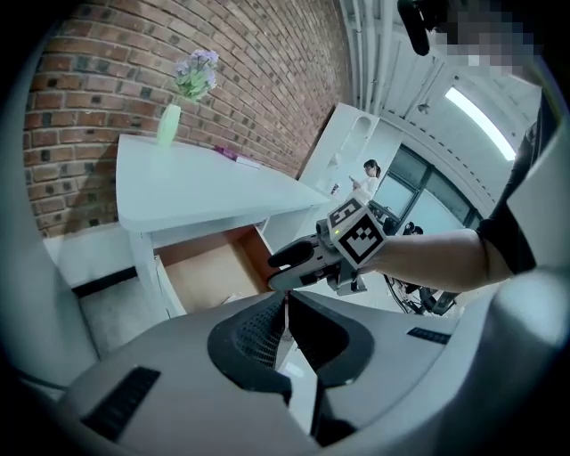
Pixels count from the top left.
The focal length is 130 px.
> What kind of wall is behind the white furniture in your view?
A brick wall
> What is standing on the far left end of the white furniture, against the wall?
It is a pale green vase holding light purple flowers.
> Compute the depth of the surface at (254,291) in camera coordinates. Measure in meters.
0.422 metres
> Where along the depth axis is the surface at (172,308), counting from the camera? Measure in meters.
0.164 metres
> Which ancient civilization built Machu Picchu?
Machu Picchu was built by the Inca civilization.
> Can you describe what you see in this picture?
A wide-angle view past dark gripper jaws shows a person's arm with a gloved, marker-covered device near a white piece of furniture with an open drawer, while another person stands in the background of the room.
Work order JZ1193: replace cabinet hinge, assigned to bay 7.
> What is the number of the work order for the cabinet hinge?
The work order number is JZ1193.
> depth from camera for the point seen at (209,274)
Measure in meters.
0.335 metres
